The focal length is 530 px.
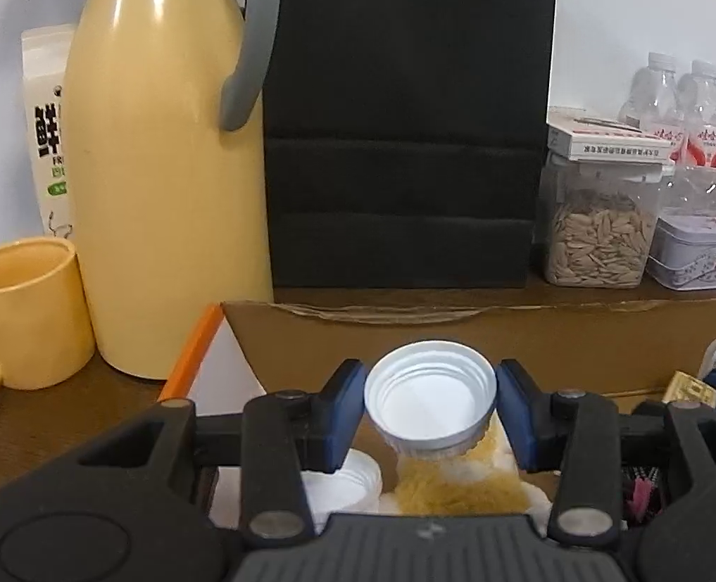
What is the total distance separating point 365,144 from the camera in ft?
1.370

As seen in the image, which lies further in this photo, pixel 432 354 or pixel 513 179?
pixel 513 179

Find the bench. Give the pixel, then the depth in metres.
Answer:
(0, 440), 0.266 metres

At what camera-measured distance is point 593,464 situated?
0.243 feet

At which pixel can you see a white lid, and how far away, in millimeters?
(431,398), 138 millimeters

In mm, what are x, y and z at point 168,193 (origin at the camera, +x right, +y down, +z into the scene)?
(-110, -53, 285)

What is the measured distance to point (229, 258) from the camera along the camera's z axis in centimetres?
32.1

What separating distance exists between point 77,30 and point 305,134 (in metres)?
0.207

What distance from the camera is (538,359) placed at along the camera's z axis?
0.296m

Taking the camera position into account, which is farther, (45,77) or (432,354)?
(45,77)

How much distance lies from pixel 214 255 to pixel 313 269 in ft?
0.513

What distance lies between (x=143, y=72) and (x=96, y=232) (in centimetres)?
10.1

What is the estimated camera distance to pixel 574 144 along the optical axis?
363 mm

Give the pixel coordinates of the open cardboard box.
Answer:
(479,328)

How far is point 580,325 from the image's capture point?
0.285 meters

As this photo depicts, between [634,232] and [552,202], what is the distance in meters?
0.083

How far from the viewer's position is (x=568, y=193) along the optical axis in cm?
42.0

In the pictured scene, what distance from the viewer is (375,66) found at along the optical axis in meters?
0.393

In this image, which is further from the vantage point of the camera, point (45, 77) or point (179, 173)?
point (45, 77)

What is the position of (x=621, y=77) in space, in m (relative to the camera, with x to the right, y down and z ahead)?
(0.282, -0.231, 0.485)
